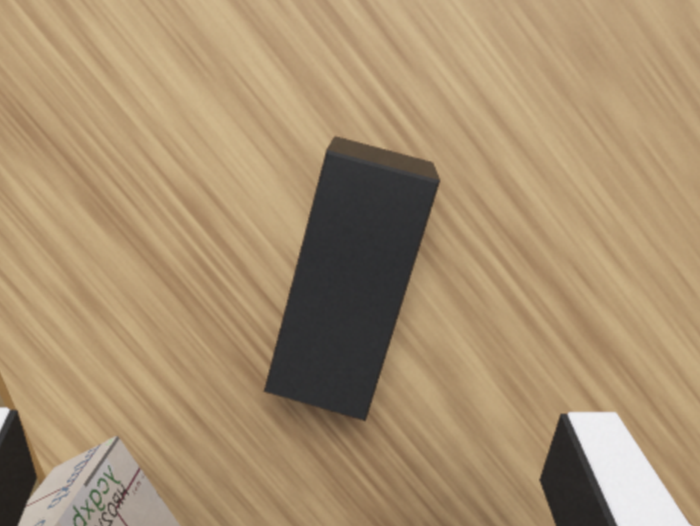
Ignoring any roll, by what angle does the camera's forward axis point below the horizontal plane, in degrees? about 71°
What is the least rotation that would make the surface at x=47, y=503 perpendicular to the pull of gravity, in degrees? about 90°
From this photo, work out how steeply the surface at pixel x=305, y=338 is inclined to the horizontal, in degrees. about 0°
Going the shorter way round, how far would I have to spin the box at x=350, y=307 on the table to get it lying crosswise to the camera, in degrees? about 75°
